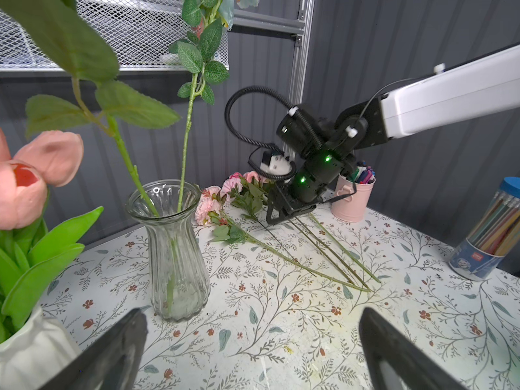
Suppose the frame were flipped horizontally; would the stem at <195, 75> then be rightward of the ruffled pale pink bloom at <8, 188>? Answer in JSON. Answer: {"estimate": "no"}
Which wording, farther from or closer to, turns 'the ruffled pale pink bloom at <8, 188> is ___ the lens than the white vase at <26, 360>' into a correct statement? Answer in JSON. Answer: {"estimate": "closer to"}
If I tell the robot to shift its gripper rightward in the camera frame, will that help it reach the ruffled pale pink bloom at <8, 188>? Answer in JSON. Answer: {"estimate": "no"}
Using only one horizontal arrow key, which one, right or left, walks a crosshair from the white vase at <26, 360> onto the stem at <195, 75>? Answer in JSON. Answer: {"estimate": "right"}
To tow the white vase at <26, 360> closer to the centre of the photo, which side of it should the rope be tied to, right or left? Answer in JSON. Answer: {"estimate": "right"}
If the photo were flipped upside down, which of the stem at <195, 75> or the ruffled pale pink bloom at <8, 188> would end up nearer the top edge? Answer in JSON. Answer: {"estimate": "the ruffled pale pink bloom"}
